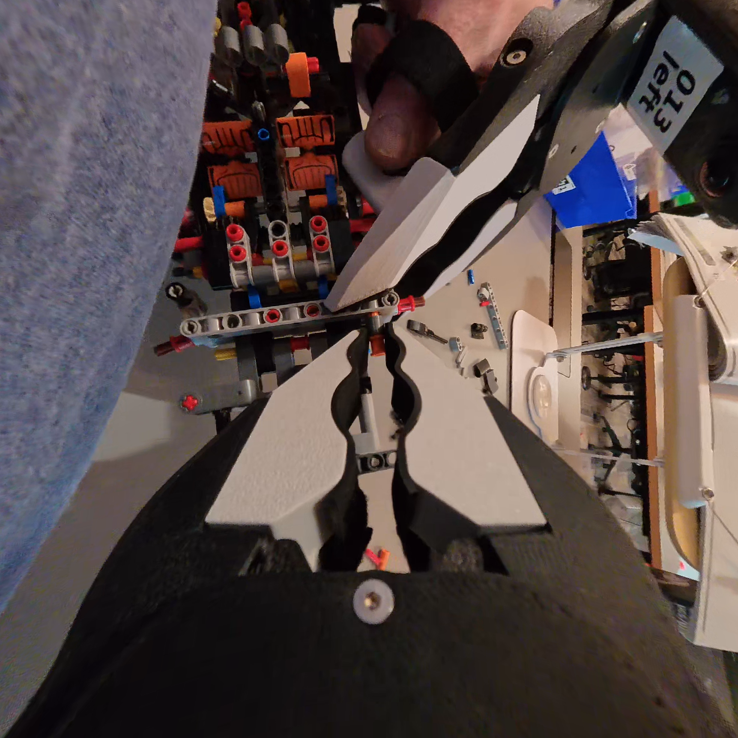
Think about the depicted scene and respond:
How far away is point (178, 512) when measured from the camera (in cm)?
6.6

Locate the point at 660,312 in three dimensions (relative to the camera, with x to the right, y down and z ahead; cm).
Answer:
(125.0, -24.5, 143.8)

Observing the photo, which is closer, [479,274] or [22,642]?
[22,642]

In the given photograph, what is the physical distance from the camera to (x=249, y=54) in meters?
0.126

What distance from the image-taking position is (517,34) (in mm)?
103

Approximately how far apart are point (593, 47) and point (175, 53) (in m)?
0.128

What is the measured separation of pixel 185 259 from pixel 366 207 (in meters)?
0.080

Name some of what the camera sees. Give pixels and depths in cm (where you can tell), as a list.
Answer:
- small orange pin (377, 346)
- long grey beam (251, 319): 13.6 cm
- blue bin (590, 183): 49.3 cm

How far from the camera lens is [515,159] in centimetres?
13.1

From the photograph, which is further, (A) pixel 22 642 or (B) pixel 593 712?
(A) pixel 22 642

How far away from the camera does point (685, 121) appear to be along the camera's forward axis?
130 millimetres

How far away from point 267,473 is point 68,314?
4.6 centimetres

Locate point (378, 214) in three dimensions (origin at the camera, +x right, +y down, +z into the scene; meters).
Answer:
(0.004, -0.061, 0.134)

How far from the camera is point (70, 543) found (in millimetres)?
144

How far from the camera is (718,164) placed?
0.406 feet

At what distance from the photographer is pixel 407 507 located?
0.074 metres

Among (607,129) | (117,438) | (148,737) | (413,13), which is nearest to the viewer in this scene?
(148,737)

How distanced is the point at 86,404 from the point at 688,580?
0.661 meters
